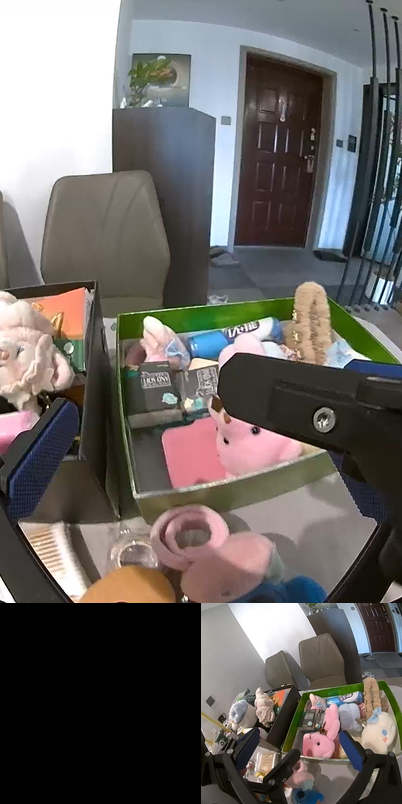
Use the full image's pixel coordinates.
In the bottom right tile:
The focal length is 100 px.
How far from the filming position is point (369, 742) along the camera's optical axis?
0.405 feet

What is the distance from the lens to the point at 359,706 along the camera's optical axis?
22.7 centimetres

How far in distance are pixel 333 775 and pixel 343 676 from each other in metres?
0.929

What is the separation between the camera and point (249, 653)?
1.039 metres

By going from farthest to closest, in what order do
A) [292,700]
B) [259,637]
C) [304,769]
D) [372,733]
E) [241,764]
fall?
[259,637] → [292,700] → [304,769] → [372,733] → [241,764]

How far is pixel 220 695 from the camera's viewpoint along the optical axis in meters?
0.738

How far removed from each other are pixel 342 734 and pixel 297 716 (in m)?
0.180

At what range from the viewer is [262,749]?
311 mm

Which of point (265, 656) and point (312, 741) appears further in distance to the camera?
point (265, 656)

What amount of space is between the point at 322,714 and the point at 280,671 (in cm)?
104.4

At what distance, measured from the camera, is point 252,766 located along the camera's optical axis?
0.848ft

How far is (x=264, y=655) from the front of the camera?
1.185 metres

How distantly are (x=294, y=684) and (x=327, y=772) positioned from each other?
3.484 feet

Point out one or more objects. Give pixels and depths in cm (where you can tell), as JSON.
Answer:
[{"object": "blue plush", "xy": [307, 796]}, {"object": "table", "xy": [338, 773], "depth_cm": 16.3}, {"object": "green box", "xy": [394, 703]}, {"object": "blue-and-white roll", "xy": [346, 698], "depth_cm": 24.7}, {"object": "pink plush pig", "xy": [319, 742], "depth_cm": 16.5}]

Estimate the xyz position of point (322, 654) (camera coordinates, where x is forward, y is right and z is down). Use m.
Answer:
(0.868, 0.215, -0.505)

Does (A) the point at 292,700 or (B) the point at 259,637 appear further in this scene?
(B) the point at 259,637

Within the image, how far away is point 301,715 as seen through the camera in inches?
11.35

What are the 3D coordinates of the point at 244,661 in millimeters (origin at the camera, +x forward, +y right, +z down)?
(994, -745, -554)
